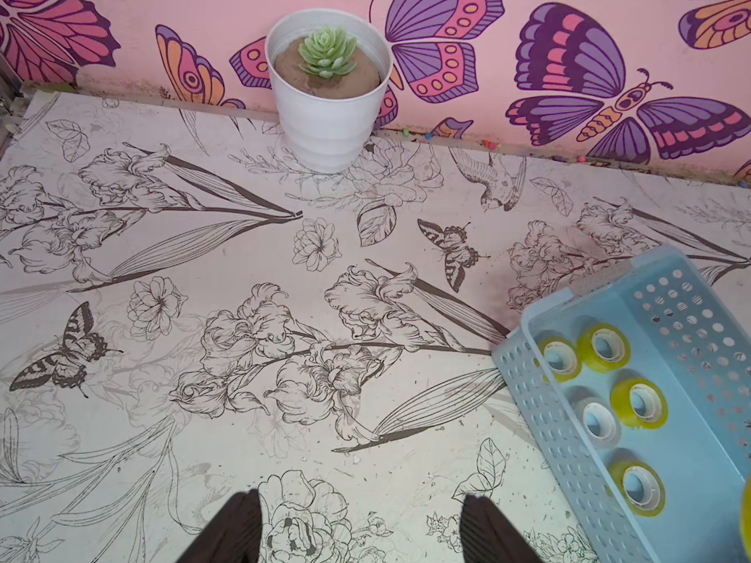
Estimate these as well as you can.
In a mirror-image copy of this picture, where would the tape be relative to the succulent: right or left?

left

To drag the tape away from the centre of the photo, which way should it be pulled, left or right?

right

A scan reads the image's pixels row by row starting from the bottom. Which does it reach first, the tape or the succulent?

the tape

